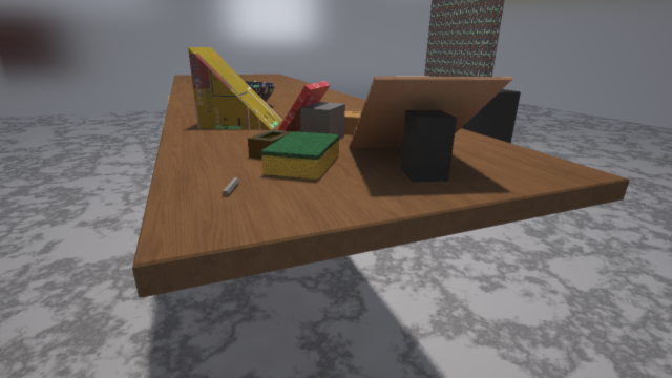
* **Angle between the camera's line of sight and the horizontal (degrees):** 21°
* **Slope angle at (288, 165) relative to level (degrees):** 90°
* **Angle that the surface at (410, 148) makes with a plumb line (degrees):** 0°
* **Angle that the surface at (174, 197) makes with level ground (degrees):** 0°
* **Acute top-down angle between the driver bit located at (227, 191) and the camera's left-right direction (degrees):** 88°
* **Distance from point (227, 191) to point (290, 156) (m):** 0.087m
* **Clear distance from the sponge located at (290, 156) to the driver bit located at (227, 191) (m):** 0.037m
